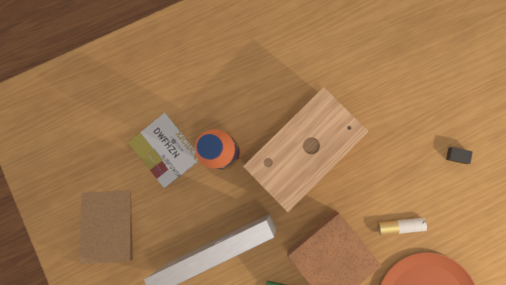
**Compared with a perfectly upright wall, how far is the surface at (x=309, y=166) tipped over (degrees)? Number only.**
90

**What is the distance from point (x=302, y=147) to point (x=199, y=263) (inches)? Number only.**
7.8

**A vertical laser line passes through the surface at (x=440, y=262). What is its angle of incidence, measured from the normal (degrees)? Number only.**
24

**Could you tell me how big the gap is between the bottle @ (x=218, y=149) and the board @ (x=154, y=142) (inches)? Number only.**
0.3

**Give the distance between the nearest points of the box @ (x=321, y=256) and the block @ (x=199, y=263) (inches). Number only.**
1.3

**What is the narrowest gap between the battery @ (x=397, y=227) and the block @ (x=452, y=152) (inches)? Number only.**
3.5

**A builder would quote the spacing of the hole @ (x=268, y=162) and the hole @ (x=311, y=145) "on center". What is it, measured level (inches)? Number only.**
2.4

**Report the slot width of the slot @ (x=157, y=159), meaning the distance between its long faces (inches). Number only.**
0.5

